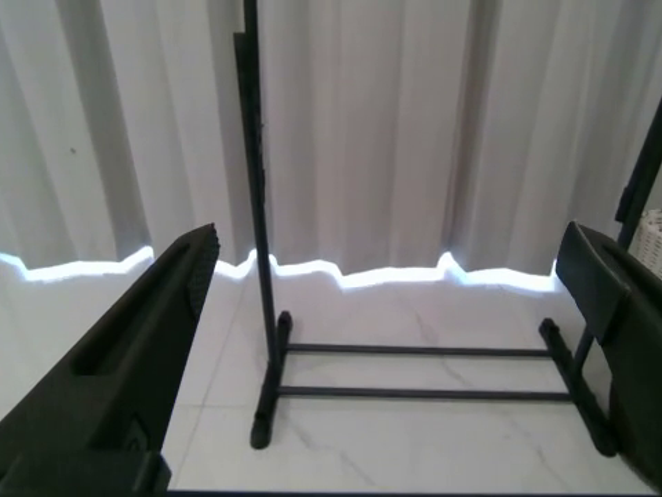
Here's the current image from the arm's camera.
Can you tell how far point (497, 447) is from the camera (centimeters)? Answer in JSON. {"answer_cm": 89.0}
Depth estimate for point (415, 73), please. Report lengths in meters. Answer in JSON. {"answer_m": 1.176}
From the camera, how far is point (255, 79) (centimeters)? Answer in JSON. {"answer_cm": 72.4}
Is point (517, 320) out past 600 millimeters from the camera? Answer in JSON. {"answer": true}
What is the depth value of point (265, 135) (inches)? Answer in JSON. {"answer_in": 50.5}
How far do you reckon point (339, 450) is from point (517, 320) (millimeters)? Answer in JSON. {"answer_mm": 635}
